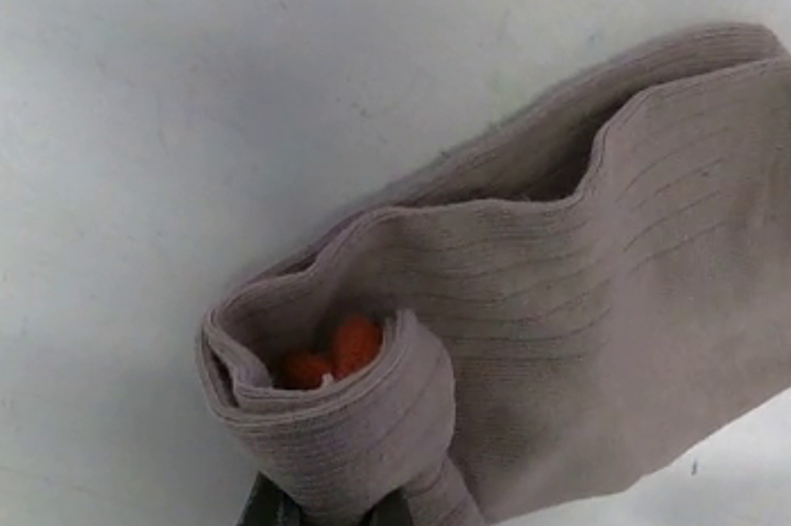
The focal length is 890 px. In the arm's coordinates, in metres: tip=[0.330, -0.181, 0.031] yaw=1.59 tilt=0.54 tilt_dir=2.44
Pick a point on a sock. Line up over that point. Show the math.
Sock: at (601, 280)
Going straight down, the gripper lands at: (305, 428)
Error right in the picture ≈ 0.051 m
Error up in the picture ≈ 0.030 m
Picture right, in the arm's axes = (cos(yaw), sin(yaw)) = (cos(1.59), sin(1.59)) = (-0.019, 1.000)
Picture up, in the arm's axes = (-sin(yaw), cos(yaw)) = (-1.000, -0.019)
Move = error right · picture right + error up · picture up = 0.051 · (-0.019, 1.000) + 0.030 · (-1.000, -0.019) = (-0.031, 0.050) m
Target = tip + move = (0.330, -0.181) + (-0.031, 0.050) = (0.299, -0.131) m
Distance to move = √((-0.031)² + 0.050²) = 0.059 m
Already lined up (within 0.02 m)? 0.059 ≥ 0.02, so no
